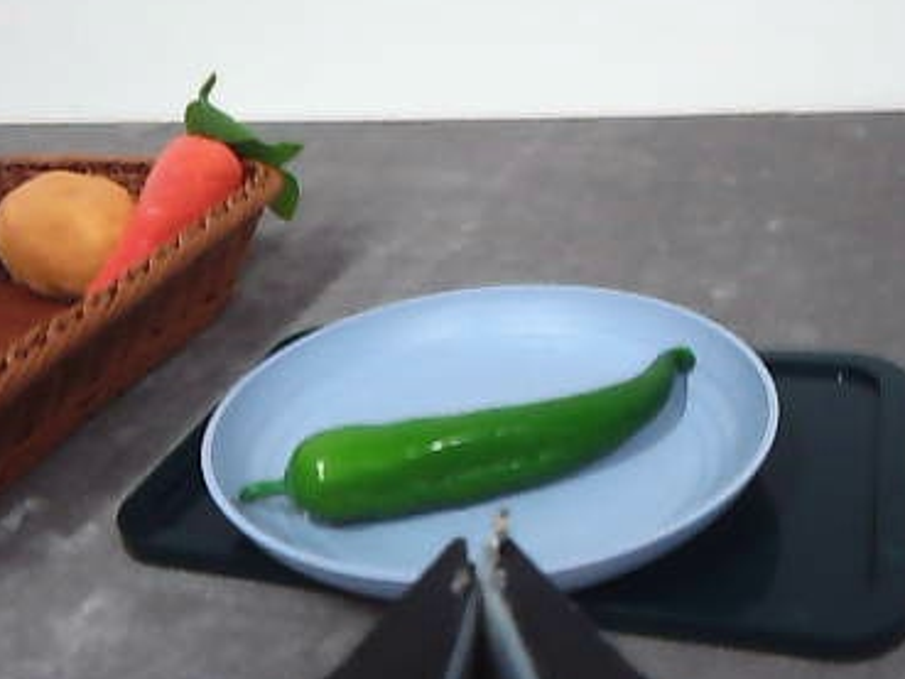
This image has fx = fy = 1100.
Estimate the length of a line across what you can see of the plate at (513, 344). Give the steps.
Real size ≈ 19.2 cm
Opposite edges: (201, 451), (777, 427)
Apparent size = sqrt((777 - 201)^2 + (451 - 427)^2) = 576 px
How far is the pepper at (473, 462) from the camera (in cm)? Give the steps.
Real size ≈ 2.9 cm
Opposite edges: (463, 415), (482, 498)
Apparent size = sqrt((482 - 463)^2 + (498 - 415)^2) = 85 px
Depth = focal length * real size / apparent size = 1100 * 2.9 / 85 = 37.5 cm
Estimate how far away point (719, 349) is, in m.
0.413
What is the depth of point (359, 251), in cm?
60.7
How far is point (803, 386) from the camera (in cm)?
43.0
